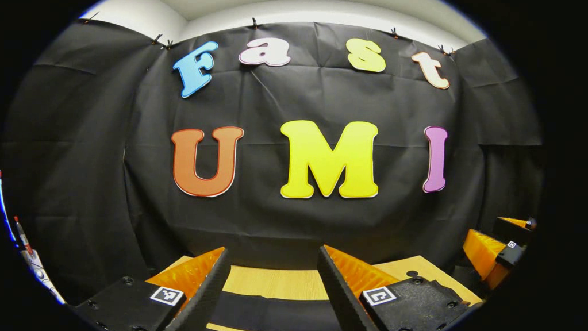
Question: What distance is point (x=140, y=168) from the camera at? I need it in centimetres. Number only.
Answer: 63

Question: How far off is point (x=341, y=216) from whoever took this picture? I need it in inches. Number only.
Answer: 24

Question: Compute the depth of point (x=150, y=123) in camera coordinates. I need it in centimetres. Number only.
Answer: 66

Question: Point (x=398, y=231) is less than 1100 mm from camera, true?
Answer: yes

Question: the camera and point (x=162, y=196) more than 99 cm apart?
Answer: no

